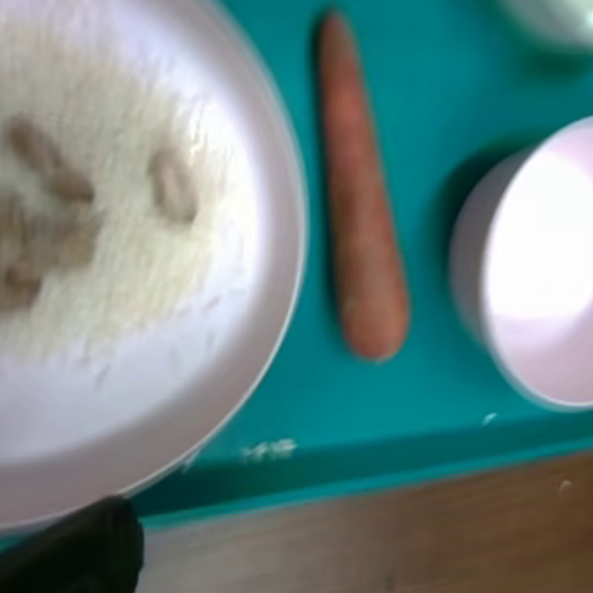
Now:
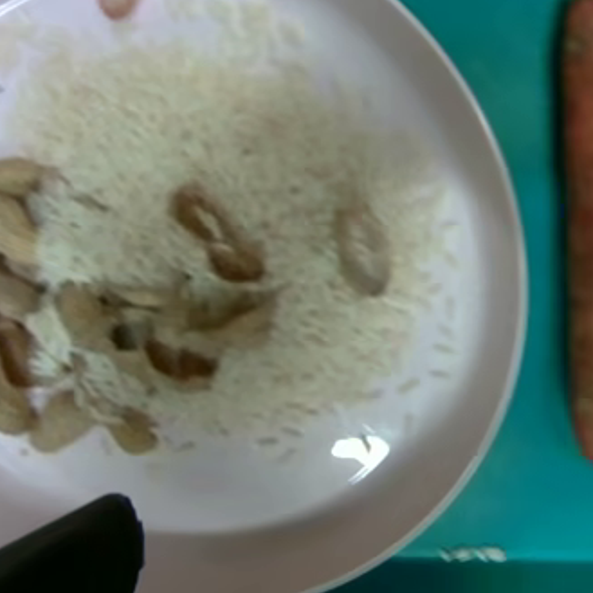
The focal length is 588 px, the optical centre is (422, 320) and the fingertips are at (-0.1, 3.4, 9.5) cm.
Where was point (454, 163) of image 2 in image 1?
[245, 122]
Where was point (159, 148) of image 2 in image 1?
out of view
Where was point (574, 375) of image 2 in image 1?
[339, 289]
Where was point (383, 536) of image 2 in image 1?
[191, 435]
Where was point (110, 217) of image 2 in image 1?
out of view
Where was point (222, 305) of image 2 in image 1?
[52, 225]
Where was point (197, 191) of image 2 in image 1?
[25, 123]
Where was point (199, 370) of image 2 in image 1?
[28, 286]
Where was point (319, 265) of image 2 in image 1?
[139, 196]
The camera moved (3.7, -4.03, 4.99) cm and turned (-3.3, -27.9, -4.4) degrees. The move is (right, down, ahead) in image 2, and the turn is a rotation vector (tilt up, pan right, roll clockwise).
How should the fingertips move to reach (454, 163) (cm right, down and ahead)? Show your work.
In image 1: (245, 122)
Lens distortion: small
With the camera's turn undone = (245, 122) rotated by (3.3, 27.9, 4.4) degrees = (554, 85)
Shift in x = 554 − 454 = 100 px
Pixels from centre = 554 − 422 = 132 px
Depth = (focal length × move right − pixels from centre × move ahead) ÷ shift = (588 × 3.7 − 132 × 4.99) ÷ 100 = (2175.6 − 658.68) ÷ 100 = 1516.92 ÷ 100 = 15.2 cm
Right of the camera = (x − centre x) × depth ÷ focal length = (454 − 422) × 15.2 ÷ 588 = 0.8 cm
Down from the camera = (y − centre y) × depth ÷ focal length = (163 − 320) × 15.2 ÷ 588 = -4.1 cm
From the fingertips = (right, down, depth) − fingertips = (0.8, -4.1, 15.2) − (-0.1, 3.4, 9.5) = (0.9, -7.5, 5.7) cm
Would the fingertips close on that exact spot? no
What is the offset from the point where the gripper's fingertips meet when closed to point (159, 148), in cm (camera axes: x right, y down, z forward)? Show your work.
In image 1: out of view, so can't triangulate
Estimated depth ≈ 14.7 cm
Right of the camera = (x − centre x) × depth ÷ focal length = (159 − 422) × 14.7 ÷ 588 = -6.6 cm
Down from the camera = (y − centre y) × depth ÷ focal length = (148 − 320) × 14.7 ÷ 588 = -4.3 cm
From the fingertips = (right, down, depth) − fingertips = (-6.6, -4.3, 14.7) − (-0.1, 3.4, 9.5) = (-6.5, -7.7, 5.2) cm
Would the fingertips close on that exact spot? no
